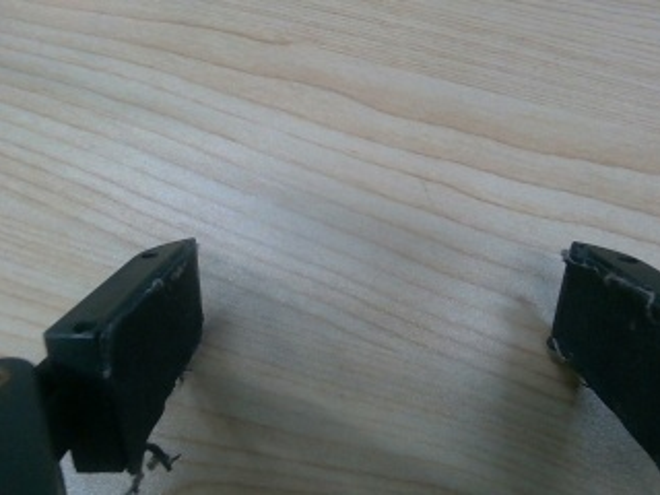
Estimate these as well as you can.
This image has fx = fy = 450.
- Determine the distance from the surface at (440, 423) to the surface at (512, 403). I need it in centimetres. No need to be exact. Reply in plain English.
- I'd say 2 cm.
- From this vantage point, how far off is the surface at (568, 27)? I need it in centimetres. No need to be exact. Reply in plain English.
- Around 16 cm.
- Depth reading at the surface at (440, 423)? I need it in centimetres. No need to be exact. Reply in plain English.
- 12 cm.
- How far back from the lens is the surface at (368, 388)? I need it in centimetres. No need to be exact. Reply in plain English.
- Estimated at 12 cm.
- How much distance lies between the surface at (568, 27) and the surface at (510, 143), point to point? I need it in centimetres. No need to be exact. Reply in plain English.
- Somewhere around 5 cm.
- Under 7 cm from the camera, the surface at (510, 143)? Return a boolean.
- false
